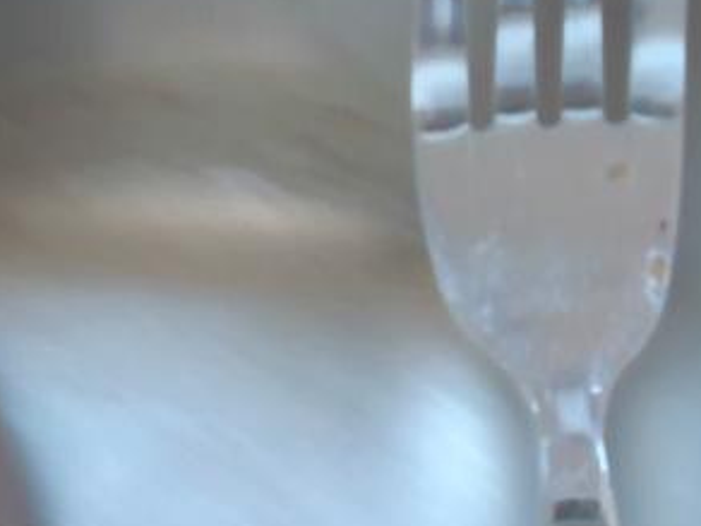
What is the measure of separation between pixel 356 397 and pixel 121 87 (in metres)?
0.10

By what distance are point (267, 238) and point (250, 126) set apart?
3.2 cm

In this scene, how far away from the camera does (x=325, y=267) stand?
382mm

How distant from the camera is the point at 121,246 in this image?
38.3cm

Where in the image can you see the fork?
[548, 279]

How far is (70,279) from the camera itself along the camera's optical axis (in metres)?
0.38

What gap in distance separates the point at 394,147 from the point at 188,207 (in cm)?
5.7

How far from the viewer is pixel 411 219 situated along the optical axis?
0.39 m

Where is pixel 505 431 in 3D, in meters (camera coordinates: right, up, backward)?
(0.039, -0.043, -0.370)

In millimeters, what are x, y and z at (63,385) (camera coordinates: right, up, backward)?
(-74, -32, -373)

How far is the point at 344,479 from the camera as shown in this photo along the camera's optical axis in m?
0.37

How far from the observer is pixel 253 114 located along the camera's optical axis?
1.286ft

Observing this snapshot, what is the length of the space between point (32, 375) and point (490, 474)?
120mm

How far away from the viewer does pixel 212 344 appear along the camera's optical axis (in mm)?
376

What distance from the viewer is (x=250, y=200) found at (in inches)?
15.22
